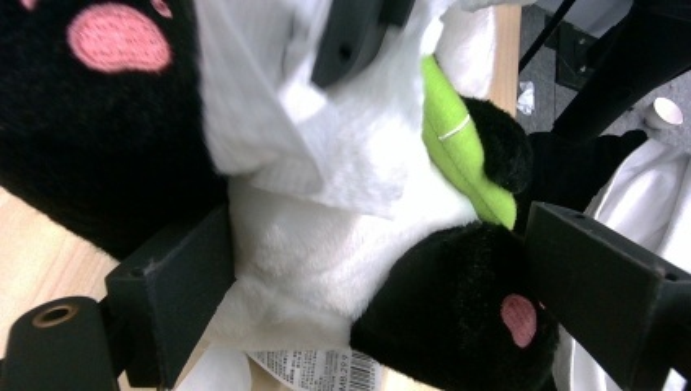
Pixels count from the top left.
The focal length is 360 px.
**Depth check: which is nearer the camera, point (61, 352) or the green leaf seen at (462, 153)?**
point (61, 352)

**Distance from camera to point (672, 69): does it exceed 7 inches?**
yep

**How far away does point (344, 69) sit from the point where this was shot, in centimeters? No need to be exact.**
approximately 7 centimeters

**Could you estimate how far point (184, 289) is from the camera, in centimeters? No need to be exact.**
approximately 7 centimeters

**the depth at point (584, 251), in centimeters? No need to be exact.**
approximately 7 centimeters

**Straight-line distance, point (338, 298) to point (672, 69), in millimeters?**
approximately 471 millimeters

